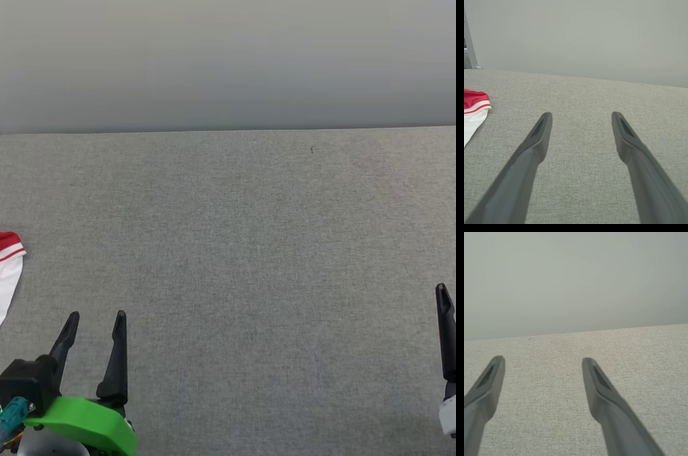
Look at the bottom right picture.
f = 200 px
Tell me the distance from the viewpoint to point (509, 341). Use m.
0.434 m

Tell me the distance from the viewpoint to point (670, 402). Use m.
0.263 m

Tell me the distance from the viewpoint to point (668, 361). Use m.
0.339 m

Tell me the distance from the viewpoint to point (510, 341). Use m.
0.430 m

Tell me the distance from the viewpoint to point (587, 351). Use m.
0.367 m

